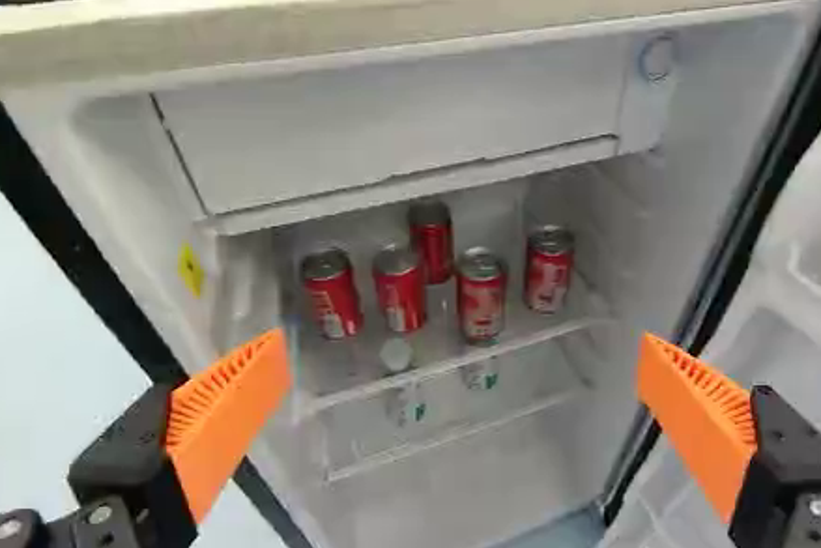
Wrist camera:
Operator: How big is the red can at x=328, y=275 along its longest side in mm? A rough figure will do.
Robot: 107 millimetres
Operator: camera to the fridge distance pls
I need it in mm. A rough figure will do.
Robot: 325 millimetres
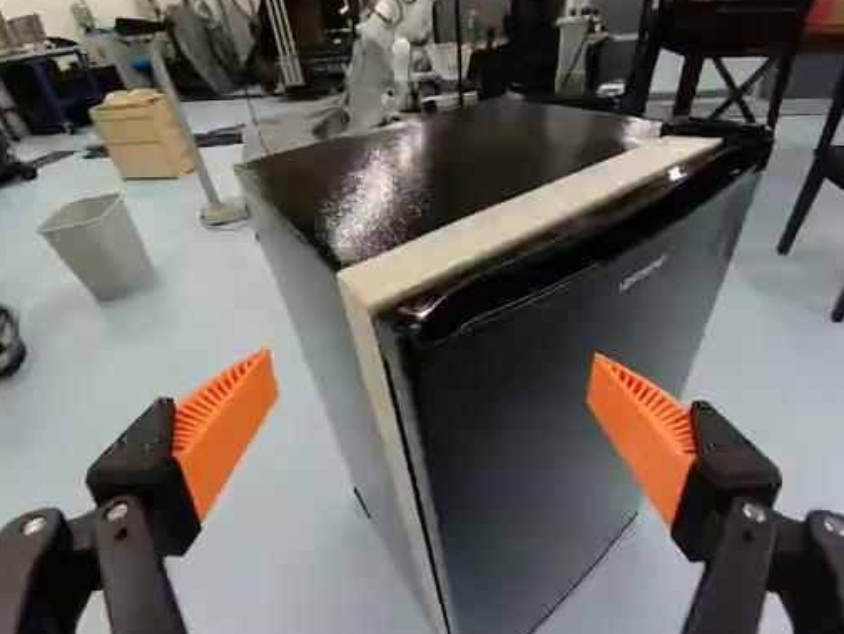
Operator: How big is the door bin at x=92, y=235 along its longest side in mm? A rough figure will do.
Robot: 412 millimetres
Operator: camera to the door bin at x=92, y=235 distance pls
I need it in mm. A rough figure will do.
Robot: 1484 millimetres
